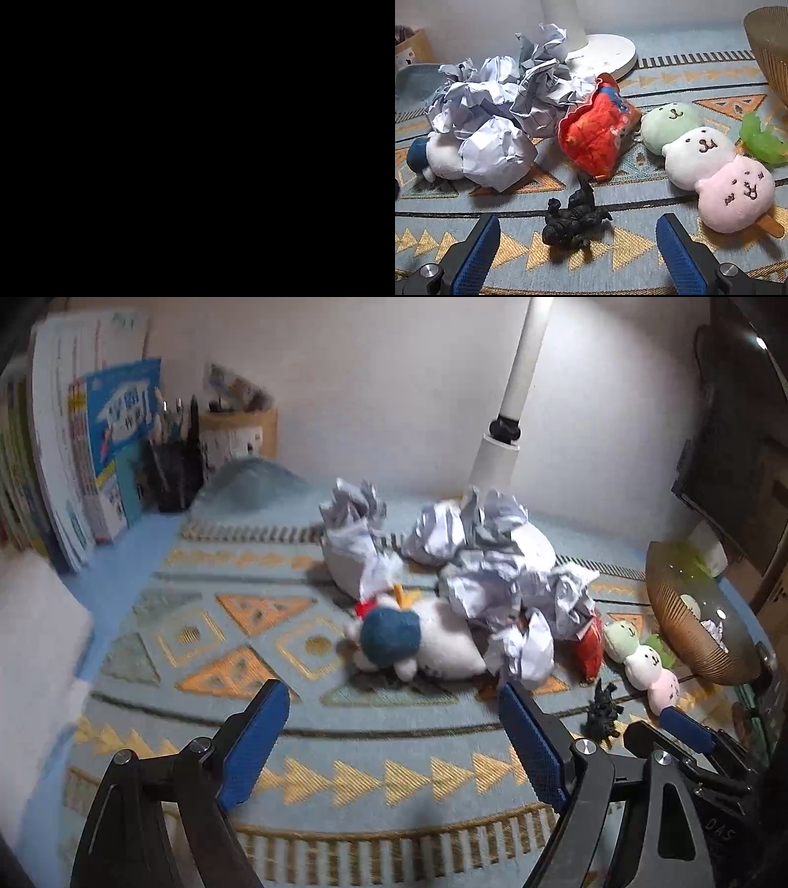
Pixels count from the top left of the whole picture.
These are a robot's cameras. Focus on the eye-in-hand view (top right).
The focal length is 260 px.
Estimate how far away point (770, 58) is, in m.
0.141
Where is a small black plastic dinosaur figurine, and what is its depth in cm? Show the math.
Location: (573, 222)
Opposite edges: (542, 240), (595, 204)
Apparent size = √((595 − 542)² + (240 − 204)²) = 64 px
Physical size ≈ 3.9 cm
Distance = focal length × physical size ÷ apparent size = 260 × 3.9 ÷ 64 = 15.8 cm
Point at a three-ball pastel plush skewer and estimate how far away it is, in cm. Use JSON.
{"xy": [712, 158], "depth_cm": 14.2}
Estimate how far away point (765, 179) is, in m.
0.121
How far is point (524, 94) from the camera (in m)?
0.178
